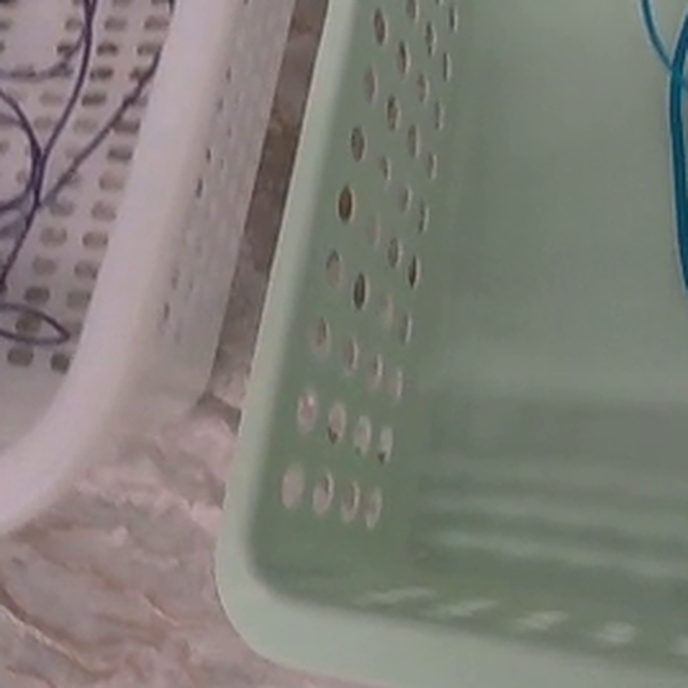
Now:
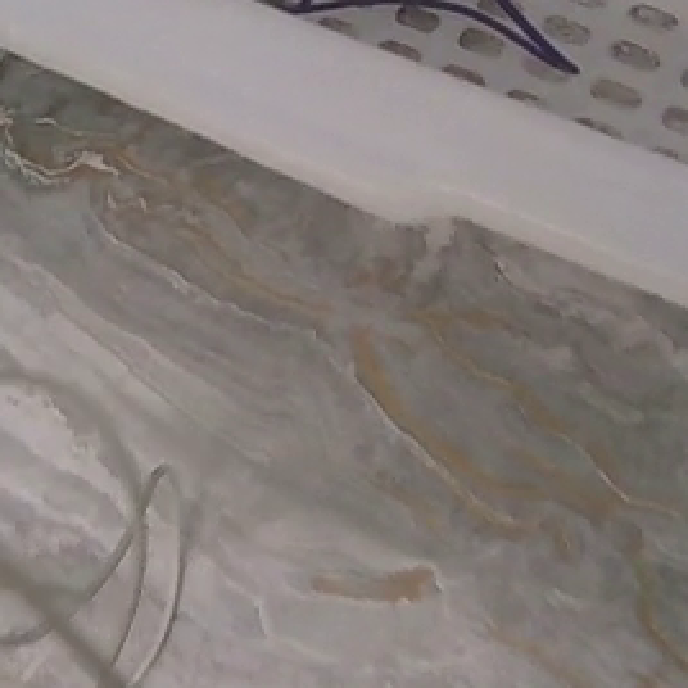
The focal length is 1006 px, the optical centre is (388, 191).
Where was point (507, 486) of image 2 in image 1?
[98, 639]
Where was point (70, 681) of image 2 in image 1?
out of view
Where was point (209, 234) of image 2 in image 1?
out of view
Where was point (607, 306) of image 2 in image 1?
[142, 488]
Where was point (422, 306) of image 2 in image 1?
[26, 528]
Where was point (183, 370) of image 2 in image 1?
out of view
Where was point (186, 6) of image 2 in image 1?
out of view
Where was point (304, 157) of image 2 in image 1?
out of view
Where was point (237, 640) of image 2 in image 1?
out of view
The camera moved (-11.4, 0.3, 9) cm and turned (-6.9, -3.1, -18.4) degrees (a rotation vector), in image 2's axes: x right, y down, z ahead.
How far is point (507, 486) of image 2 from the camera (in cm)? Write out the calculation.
In image 1: (98, 639)
Lens distortion: small
Without the rotation = (98, 639) rotated by (6.9, 3.1, 18.4) degrees = (65, 399)
Parallax in x = 65 − 507 = -442 px
Pixels from centre = 65 − 388 = -323 px
Depth = (focal length × move right − pixels from centre × move ahead) ÷ parallax = (1006 × (-11.4) − (-323) × 9) ÷ (-442) = (-11468.4 − (-2907)) ÷ (-442) = -8561.4 ÷ (-442) = 19.4 cm
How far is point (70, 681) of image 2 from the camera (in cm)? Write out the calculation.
In image 1: out of view, so can't triangulate
Depth ≈ 19.5 cm
